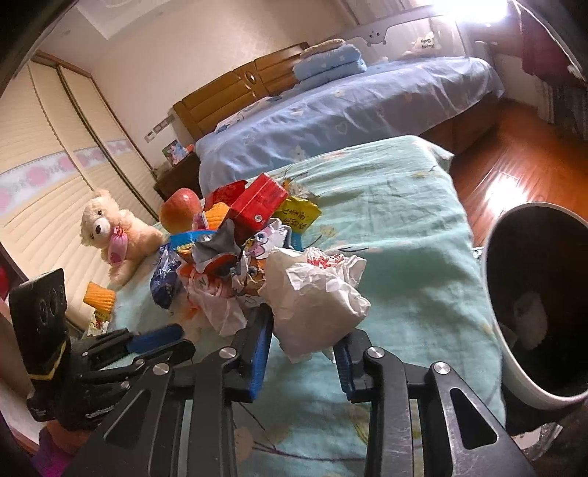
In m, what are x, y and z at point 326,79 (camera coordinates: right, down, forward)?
(0.208, -1.245, 1.274)

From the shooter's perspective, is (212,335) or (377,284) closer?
(377,284)

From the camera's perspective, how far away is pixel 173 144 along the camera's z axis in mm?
1777

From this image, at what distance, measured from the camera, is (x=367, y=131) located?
551mm

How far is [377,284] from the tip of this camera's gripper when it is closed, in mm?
63

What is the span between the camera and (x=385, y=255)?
0.533 feet

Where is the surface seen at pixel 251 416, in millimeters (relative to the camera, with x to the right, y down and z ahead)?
(-32, 114, 125)

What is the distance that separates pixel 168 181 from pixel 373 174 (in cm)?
207.7

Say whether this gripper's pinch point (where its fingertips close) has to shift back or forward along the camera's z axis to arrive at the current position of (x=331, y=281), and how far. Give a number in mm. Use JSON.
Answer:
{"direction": "back", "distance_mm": 35}

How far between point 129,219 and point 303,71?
157.9cm

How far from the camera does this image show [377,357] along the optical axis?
0.248ft

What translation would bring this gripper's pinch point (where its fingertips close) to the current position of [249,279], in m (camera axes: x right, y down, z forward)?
(-0.035, -0.017, 0.030)

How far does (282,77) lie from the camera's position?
1928 mm

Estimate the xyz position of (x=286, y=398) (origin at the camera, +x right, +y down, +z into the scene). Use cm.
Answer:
(-0.8, 9.6, 12.6)

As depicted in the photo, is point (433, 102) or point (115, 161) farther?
point (115, 161)

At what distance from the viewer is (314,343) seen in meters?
0.097

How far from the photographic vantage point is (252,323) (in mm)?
101

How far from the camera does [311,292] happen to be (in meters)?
0.094

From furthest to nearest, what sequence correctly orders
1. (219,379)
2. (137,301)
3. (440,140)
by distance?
1. (440,140)
2. (137,301)
3. (219,379)

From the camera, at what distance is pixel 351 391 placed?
6.8 centimetres

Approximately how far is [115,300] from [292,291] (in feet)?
1.616

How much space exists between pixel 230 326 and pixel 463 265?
0.182 m

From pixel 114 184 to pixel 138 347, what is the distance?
1584mm

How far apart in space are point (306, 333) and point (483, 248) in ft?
0.537

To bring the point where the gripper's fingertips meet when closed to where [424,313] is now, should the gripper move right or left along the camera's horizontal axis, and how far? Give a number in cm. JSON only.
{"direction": "right", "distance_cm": 7.9}

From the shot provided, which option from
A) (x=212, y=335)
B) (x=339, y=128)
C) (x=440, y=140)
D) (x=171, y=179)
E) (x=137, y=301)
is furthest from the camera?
(x=171, y=179)

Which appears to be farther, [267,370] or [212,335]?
[212,335]
